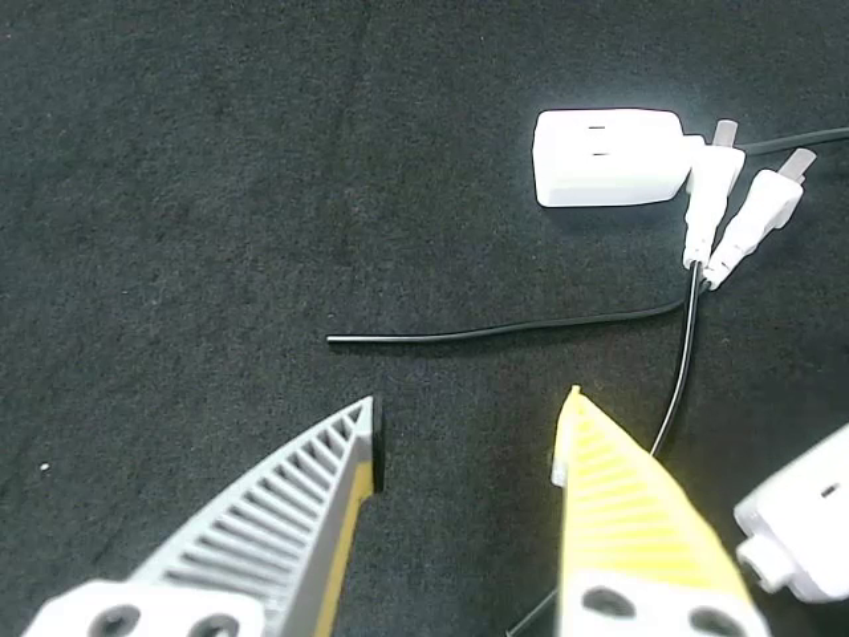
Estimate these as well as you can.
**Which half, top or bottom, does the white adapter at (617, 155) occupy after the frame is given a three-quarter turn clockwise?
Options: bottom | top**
top

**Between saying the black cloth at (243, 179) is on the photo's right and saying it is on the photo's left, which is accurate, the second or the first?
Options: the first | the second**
the second

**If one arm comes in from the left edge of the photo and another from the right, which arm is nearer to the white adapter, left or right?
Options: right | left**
right

